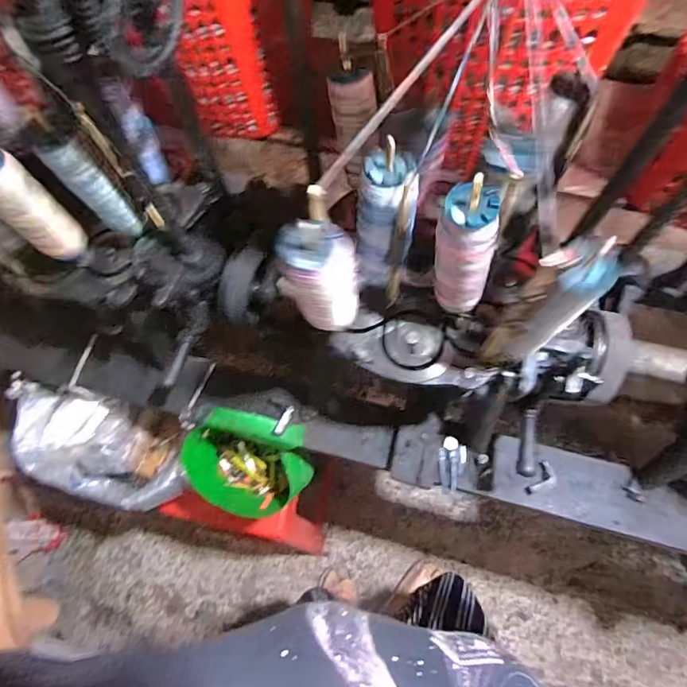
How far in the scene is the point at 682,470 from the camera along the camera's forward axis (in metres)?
0.601

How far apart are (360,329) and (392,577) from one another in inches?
35.50

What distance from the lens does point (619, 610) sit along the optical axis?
1146mm

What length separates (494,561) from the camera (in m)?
1.209

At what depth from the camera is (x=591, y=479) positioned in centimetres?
67.1

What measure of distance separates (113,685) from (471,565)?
1175 millimetres

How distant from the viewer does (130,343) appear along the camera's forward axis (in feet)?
2.429

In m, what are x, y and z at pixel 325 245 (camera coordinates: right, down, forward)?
(-0.015, -0.085, 0.390)

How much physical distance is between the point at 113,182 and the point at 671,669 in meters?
1.528

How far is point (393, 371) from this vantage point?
20.88 inches

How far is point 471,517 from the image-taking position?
124.9 centimetres

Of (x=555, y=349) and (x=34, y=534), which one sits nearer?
(x=555, y=349)

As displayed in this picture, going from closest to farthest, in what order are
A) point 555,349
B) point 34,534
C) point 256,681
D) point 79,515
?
point 256,681 → point 555,349 → point 34,534 → point 79,515

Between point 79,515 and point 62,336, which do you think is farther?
point 79,515

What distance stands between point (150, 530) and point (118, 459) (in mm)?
509

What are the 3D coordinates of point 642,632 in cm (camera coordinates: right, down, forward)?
(73.9, 71.6, 112.3)

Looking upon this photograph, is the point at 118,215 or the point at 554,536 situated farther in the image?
the point at 554,536

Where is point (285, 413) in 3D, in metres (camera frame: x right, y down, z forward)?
(-0.089, 0.109, 0.703)

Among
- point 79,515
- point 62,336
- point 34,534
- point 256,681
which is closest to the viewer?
point 256,681

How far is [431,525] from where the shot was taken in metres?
1.248

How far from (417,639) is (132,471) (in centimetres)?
72.4

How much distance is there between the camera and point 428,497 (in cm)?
126.8

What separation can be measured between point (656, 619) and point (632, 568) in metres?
0.117
